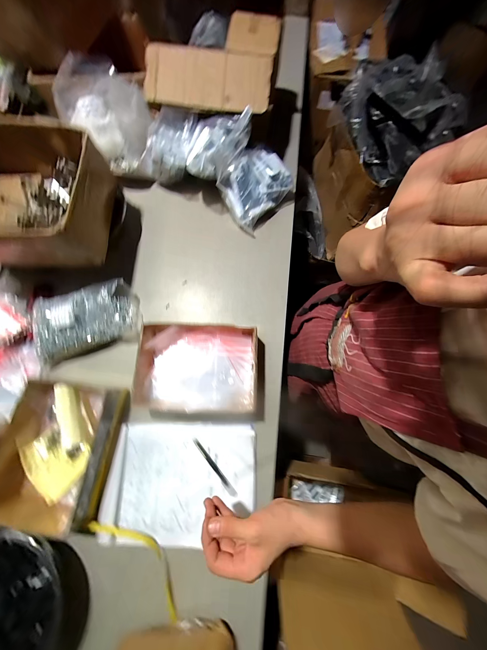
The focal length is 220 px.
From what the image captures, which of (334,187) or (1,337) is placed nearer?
(1,337)

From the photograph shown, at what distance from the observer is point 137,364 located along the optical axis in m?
0.46

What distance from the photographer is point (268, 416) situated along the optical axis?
1.628 ft

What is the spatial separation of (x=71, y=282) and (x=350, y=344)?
68.5cm

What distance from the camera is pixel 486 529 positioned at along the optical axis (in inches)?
6.53

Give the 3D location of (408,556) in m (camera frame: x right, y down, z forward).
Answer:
(0.216, 0.303, 0.286)

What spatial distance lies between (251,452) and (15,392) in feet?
1.74

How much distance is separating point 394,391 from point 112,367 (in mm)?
543

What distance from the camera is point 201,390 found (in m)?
0.47

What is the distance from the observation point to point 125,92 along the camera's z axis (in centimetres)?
50.8

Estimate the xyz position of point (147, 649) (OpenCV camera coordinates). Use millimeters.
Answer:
(-160, 538, 363)

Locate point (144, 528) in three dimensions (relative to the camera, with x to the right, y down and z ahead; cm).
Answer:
(-19.6, 40.5, 43.4)

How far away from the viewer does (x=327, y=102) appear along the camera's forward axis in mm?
896

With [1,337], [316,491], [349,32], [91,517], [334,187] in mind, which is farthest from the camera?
[349,32]

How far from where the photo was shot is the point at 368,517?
1.022 ft

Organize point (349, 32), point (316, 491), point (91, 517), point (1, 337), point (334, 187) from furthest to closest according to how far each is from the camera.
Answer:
point (349, 32) → point (334, 187) → point (316, 491) → point (1, 337) → point (91, 517)

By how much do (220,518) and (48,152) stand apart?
0.77 m

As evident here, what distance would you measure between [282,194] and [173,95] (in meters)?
0.39

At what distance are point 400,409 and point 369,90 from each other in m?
1.02

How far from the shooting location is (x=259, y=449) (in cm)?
47.7

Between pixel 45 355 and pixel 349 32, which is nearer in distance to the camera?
pixel 45 355

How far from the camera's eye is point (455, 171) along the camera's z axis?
0.12 m
